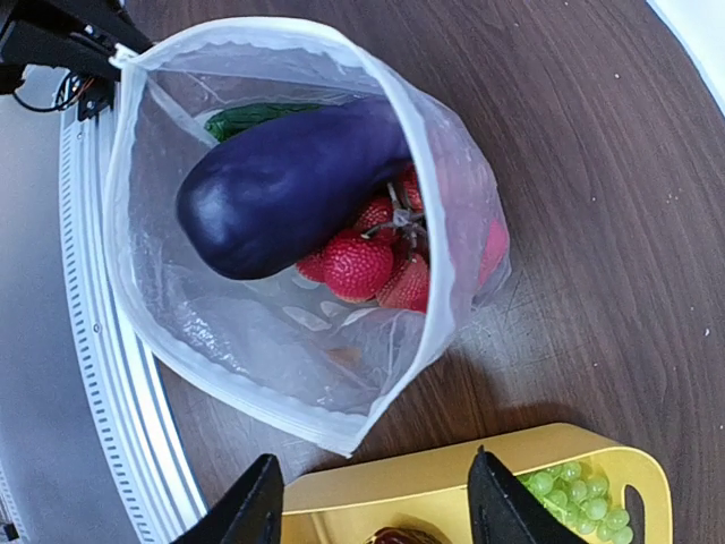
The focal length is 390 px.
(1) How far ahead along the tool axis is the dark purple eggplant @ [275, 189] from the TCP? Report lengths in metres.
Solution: 0.098 meters
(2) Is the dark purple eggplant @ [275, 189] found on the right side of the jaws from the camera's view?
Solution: No
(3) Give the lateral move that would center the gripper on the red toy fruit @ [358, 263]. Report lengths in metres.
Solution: Left by 0.007 meters
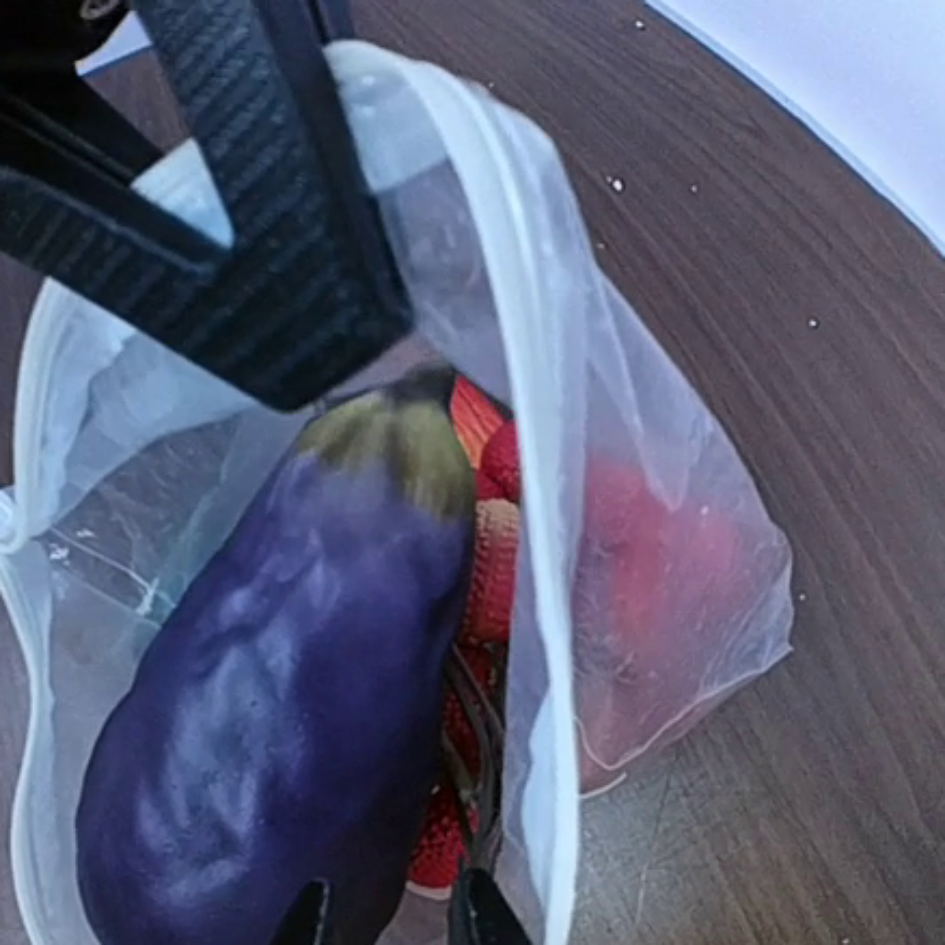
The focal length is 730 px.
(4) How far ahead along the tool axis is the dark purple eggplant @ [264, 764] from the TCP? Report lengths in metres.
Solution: 0.036 meters
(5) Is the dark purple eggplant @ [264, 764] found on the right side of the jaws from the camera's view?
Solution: No
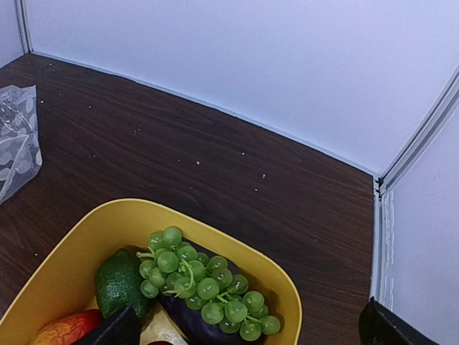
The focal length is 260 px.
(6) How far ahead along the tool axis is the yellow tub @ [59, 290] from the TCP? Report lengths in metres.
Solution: 0.067 meters
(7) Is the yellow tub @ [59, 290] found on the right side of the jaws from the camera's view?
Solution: No
